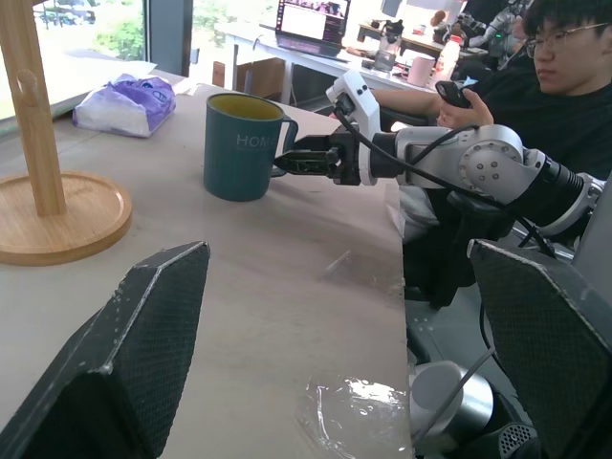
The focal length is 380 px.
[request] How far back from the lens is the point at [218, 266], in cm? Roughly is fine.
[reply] Roughly 32 centimeters.
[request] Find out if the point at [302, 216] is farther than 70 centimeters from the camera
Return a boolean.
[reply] false
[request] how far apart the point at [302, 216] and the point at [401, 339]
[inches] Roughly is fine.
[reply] 7 inches
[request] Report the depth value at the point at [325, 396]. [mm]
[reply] Around 241 millimeters.
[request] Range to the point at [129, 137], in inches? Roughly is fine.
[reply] The point at [129, 137] sits about 19 inches away.
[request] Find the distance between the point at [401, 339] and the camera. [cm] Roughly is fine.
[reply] The point at [401, 339] sits about 30 centimeters away.
